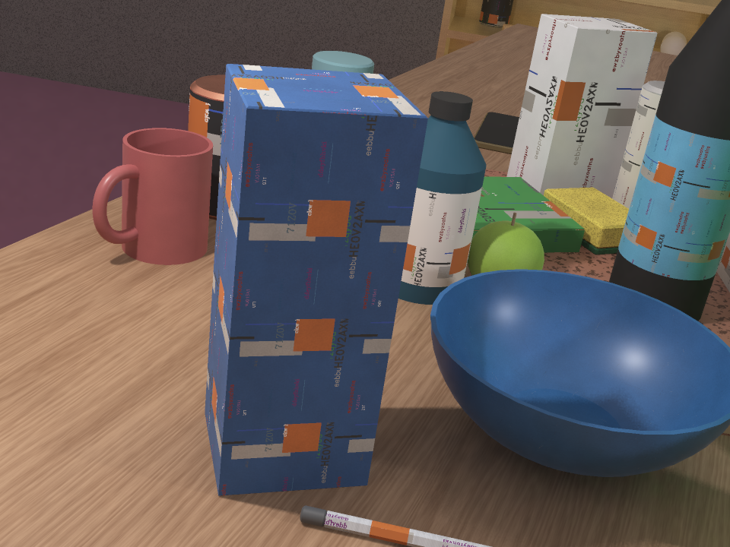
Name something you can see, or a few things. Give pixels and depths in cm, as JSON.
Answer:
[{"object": "bowl", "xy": [581, 371], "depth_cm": 57.9}]

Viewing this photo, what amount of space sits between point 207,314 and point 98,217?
4.14 inches

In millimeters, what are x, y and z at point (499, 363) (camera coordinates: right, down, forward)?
(87, 58, 571)

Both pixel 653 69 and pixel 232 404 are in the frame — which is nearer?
pixel 232 404

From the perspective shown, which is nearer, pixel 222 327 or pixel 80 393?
pixel 222 327

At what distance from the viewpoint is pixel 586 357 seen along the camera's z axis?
0.583m

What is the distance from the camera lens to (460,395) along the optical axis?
0.478 metres

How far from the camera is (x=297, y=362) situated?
0.419m

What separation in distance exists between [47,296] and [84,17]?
286.9 centimetres

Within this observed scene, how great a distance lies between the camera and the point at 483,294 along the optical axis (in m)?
0.574

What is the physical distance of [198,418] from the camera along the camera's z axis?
500 millimetres

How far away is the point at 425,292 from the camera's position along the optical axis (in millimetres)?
659

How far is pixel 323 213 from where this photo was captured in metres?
0.387

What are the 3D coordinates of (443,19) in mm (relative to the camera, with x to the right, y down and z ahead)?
(183, -591, 2045)

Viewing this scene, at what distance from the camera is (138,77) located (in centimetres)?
325.3

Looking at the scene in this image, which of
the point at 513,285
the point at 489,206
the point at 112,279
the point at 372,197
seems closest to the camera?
the point at 372,197

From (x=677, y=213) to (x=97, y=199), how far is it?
1.369ft

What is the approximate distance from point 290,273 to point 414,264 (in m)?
0.264
